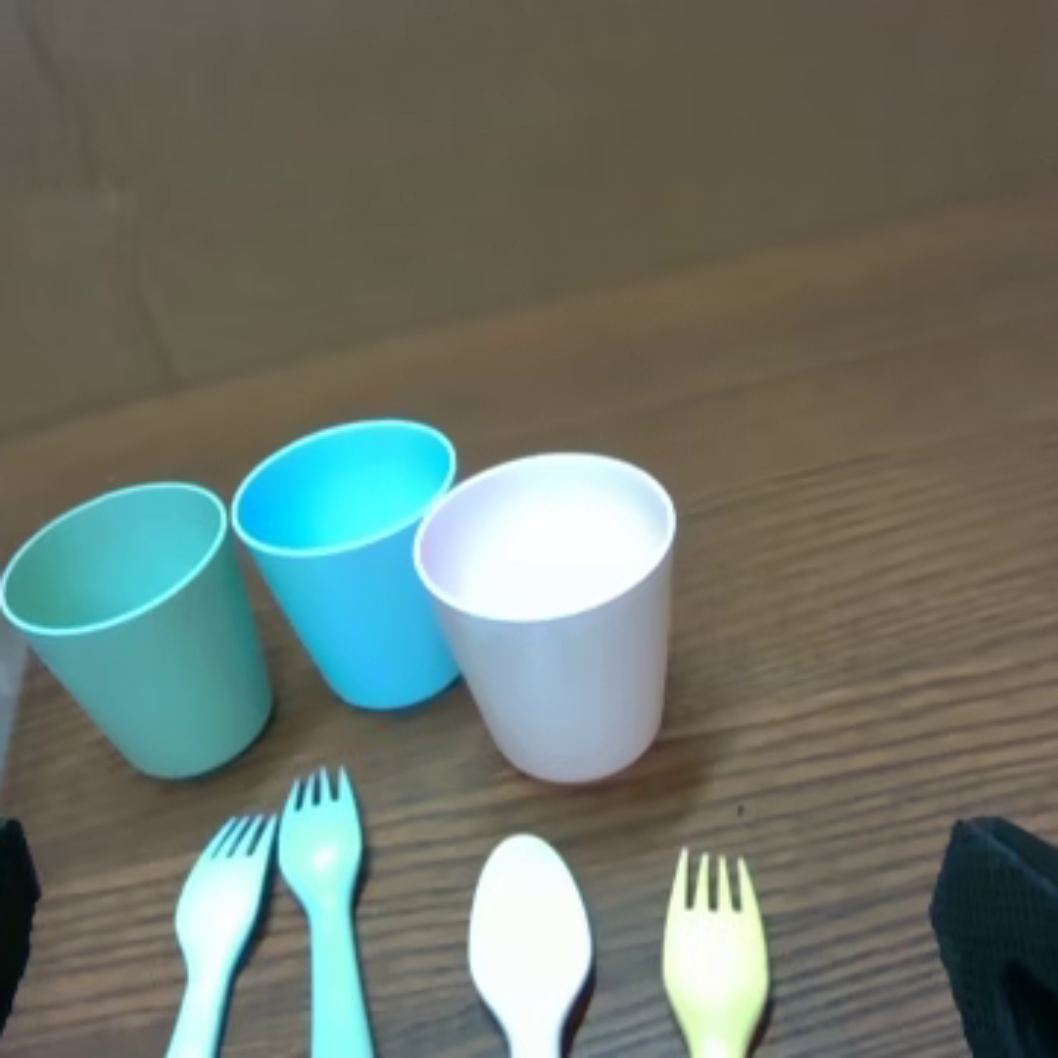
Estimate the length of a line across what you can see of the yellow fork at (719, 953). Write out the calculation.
True size: about 2.5 cm
Opposite edges: (665, 953), (765, 953)
Apparent size = 765 - 665 = 100 px
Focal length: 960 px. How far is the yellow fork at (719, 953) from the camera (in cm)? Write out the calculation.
Distance from the camera = focal length * true size / apparent size = 960 * 2.5 / 100 = 24.0 cm
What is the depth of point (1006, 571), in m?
0.34
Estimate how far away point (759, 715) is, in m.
0.31
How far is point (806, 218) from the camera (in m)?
0.62
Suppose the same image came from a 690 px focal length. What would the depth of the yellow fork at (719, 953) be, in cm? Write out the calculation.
Distance from the camera = focal length * true size / apparent size = 690 * 2.5 / 100 = 17.2 cm
